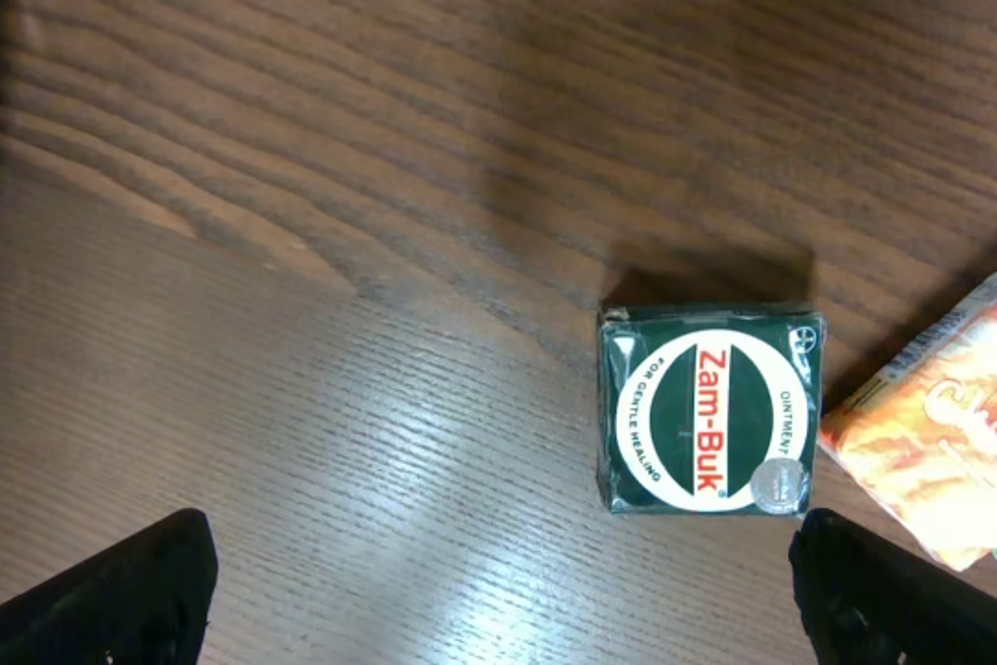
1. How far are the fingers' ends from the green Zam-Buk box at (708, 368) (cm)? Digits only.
10
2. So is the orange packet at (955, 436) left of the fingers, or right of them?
right
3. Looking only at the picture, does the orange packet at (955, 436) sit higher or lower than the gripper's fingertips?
higher
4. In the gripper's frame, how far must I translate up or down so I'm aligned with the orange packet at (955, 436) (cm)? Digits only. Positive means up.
-3
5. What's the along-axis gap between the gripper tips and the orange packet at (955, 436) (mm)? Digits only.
67
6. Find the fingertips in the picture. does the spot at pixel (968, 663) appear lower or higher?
lower
